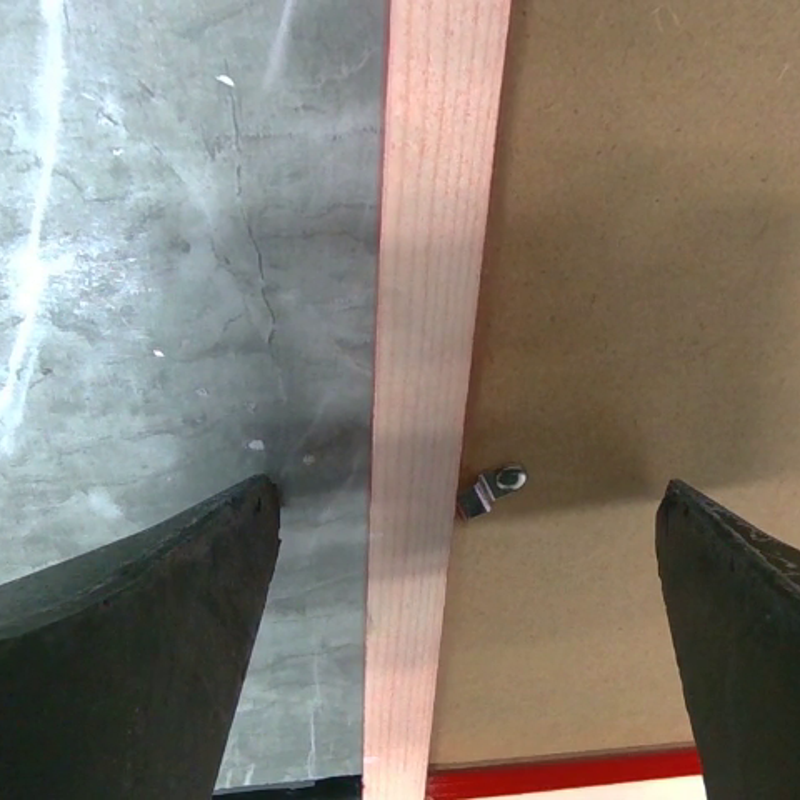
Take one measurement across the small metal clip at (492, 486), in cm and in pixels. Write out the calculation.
True span ≈ 1.7 cm
Edges: (459, 512), (521, 465)
Span in the image = √((521 − 459)² + (512 − 465)²) = 78 px
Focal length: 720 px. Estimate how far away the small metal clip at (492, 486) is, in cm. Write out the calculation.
Depth = focal length × true span / span in the image = 720 × 1.7 / 78 = 15.7 cm
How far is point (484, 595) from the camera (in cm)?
17.5
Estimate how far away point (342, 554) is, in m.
0.165
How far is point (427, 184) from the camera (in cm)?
12.0
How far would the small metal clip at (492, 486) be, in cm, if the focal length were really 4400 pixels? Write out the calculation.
Depth = focal length × true span / span in the image = 4400 × 1.7 / 78 = 95.9 cm
